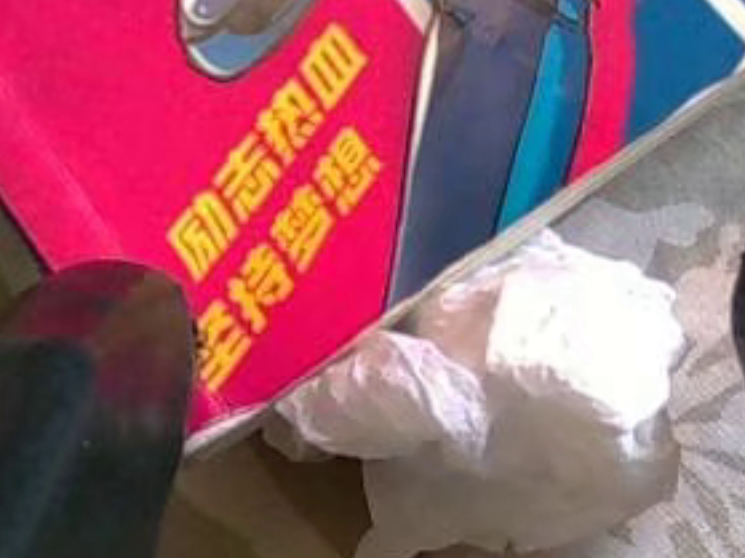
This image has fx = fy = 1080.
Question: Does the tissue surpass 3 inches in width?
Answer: No.

